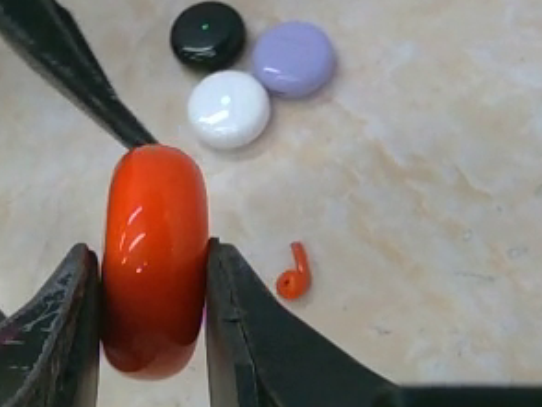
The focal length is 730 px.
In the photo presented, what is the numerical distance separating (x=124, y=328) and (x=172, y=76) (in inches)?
13.41

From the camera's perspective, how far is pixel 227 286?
11.9cm

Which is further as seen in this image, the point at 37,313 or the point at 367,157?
the point at 367,157

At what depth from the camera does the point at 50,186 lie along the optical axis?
43.3cm

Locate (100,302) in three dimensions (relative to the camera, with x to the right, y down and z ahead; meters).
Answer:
(-0.032, 0.019, 0.135)

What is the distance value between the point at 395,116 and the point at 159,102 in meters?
0.143

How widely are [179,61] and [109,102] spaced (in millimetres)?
259

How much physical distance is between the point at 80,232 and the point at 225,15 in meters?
0.161

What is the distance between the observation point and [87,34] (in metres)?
0.477

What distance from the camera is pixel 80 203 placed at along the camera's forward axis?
0.426m

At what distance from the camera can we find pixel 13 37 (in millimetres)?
190

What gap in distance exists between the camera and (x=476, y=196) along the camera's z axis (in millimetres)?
404

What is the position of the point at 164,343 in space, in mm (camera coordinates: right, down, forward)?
(-20, 26, 135)

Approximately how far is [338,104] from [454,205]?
89 millimetres

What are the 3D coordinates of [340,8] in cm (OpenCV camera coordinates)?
(4.3, -12.5, 46.2)

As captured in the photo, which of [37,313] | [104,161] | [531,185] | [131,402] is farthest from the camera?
[104,161]

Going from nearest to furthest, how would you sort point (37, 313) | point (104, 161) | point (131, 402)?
point (37, 313) < point (131, 402) < point (104, 161)

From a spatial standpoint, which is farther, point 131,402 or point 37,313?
point 131,402

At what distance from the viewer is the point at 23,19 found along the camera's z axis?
0.182 meters

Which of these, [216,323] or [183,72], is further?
[183,72]

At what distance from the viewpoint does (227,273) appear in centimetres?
12.6

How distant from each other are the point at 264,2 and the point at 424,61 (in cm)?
11.0

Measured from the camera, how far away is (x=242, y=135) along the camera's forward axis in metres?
0.415
